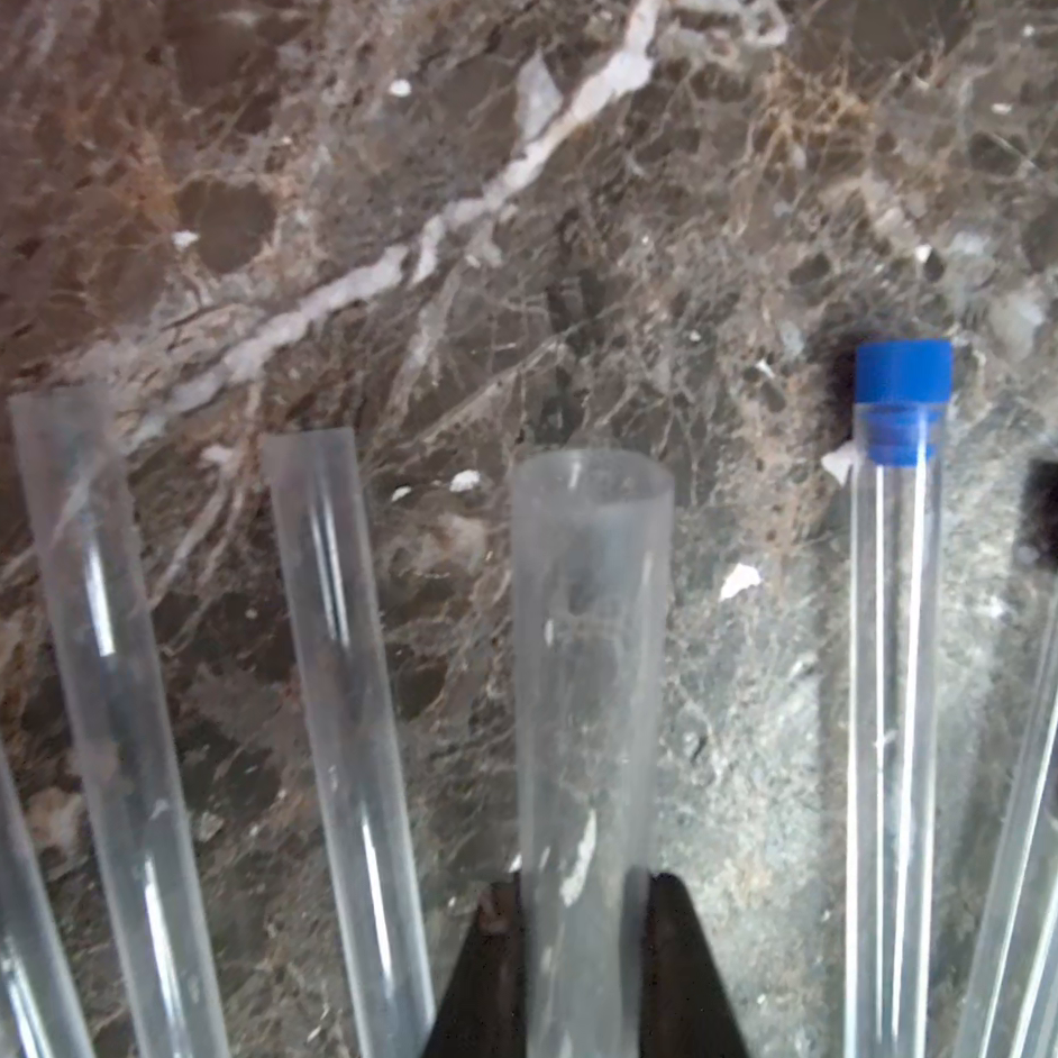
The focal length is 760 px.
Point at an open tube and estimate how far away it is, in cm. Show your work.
Location: (91, 649)
Edge pixels: (84, 795), (178, 778)
Apparent size = √((178 − 84)² + (795 − 778)²) = 96 px
Physical size ≈ 1.8 cm
Distance from the camera = focal length × physical size ÷ apparent size = 760 × 1.8 ÷ 96 = 14.2 cm
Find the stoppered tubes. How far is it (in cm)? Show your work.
Location: (892, 649)
Edge pixels: (846, 757), (935, 760)
Apparent size = √((935 − 846)² + (760 − 757)²) = 89 px
Physical size ≈ 1.7 cm
Distance from the camera = focal length × physical size ÷ apparent size = 760 × 1.7 ÷ 89 = 14.5 cm
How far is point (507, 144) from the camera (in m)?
0.137
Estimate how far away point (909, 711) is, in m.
0.146
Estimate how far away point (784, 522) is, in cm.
14.3
